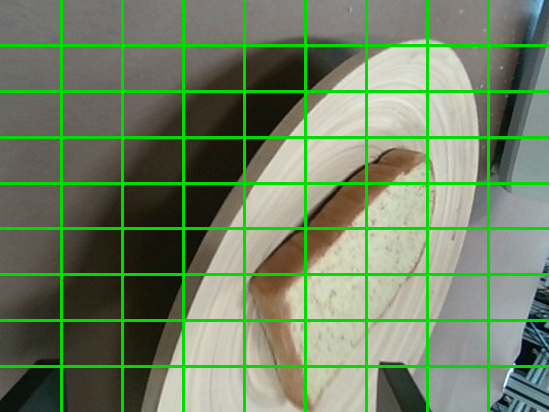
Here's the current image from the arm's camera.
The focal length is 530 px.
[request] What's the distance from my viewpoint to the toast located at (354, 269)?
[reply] 25.6 centimeters
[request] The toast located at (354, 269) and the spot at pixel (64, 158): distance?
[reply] 14.6 centimeters
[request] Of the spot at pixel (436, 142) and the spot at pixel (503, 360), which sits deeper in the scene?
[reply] the spot at pixel (503, 360)
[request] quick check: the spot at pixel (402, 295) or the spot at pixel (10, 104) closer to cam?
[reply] the spot at pixel (10, 104)
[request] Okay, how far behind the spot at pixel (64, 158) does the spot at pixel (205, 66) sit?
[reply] 3.5 centimeters
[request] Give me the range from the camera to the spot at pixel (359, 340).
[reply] 29.5 centimeters
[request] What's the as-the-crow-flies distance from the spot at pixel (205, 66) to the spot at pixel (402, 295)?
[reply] 22.7 centimeters
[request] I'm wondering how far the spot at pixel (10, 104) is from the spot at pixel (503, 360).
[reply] 115.5 centimeters
